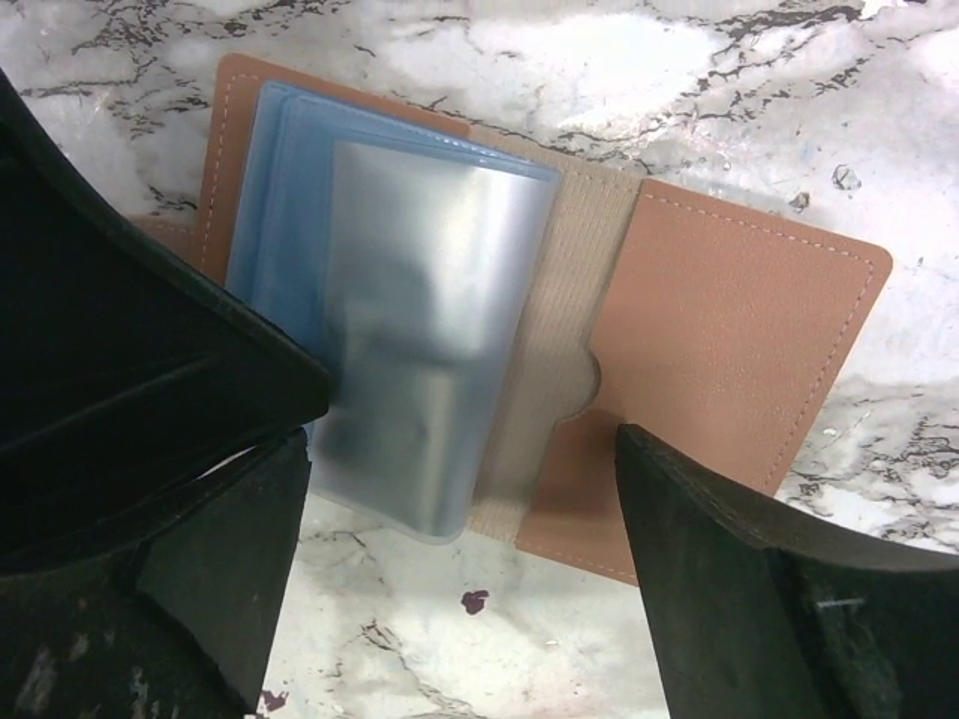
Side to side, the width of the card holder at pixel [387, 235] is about 72 mm.
